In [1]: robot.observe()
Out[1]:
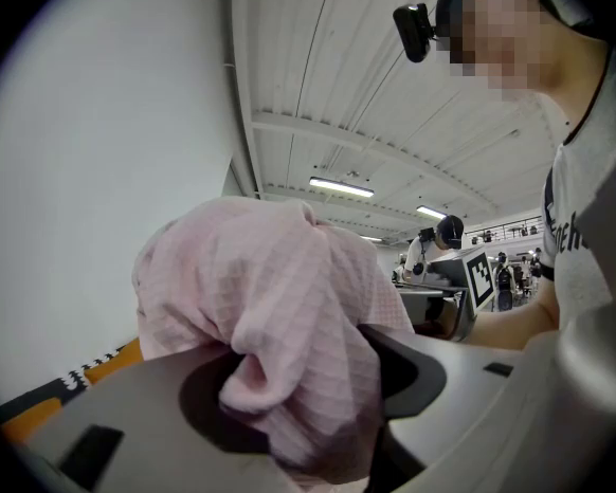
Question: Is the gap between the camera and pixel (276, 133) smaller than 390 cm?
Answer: yes

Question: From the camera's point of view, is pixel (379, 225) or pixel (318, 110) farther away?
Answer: pixel (379, 225)

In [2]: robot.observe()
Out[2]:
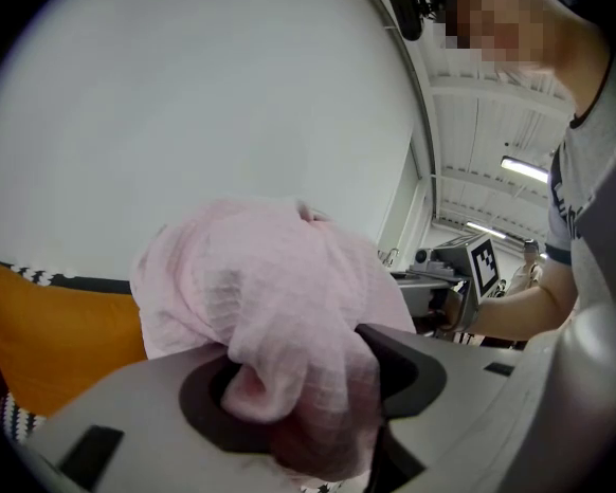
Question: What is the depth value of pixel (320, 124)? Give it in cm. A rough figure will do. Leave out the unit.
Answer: 67

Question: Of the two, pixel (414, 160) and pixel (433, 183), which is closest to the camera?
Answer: pixel (414, 160)

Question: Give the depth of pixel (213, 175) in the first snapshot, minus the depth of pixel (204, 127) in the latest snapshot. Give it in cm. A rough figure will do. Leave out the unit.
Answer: 117

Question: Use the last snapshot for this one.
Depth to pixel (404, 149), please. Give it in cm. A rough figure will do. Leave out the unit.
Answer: 137

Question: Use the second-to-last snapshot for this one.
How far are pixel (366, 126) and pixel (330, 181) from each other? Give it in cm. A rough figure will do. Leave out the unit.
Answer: 112

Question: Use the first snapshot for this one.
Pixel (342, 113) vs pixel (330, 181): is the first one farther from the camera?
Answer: no

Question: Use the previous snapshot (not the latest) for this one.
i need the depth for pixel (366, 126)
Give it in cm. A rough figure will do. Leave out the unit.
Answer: 185

